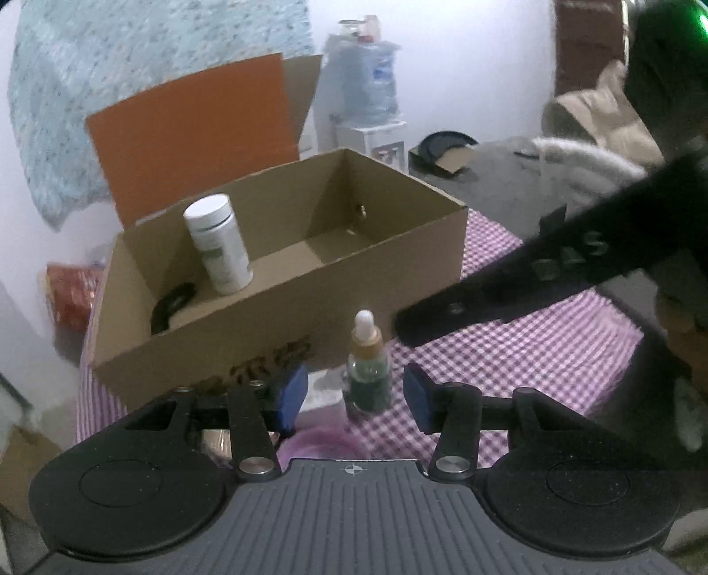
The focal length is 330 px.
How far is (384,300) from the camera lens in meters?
0.258

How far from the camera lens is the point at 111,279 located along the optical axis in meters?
0.243

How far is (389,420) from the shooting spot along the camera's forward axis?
239mm

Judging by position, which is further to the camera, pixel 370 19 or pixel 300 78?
pixel 370 19

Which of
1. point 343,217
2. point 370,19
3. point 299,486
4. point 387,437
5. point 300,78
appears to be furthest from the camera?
point 370,19

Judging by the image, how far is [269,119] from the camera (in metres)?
0.561

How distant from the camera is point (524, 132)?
2.159m

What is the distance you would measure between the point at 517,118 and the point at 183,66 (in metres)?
2.222

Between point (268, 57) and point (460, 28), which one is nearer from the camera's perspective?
point (268, 57)

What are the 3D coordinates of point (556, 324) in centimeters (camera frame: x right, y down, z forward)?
(19.9, 3.2, 28.7)

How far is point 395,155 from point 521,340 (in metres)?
1.333

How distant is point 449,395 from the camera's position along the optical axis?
0.101 meters

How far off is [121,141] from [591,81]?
9.697ft

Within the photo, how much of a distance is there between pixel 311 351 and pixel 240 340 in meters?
0.061

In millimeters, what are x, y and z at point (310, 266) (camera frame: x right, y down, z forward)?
(-54, -30, 388)

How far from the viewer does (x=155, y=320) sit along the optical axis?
0.316 metres

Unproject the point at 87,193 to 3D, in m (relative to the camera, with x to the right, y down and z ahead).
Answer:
(-1.077, -0.396, 0.959)

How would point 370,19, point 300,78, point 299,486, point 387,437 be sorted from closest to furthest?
point 299,486
point 387,437
point 300,78
point 370,19

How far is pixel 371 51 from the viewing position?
1088mm

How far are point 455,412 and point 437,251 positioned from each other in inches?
7.29

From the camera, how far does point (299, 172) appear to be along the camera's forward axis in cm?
36.5

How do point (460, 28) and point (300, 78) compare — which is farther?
point (460, 28)

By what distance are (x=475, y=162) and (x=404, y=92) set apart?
615mm
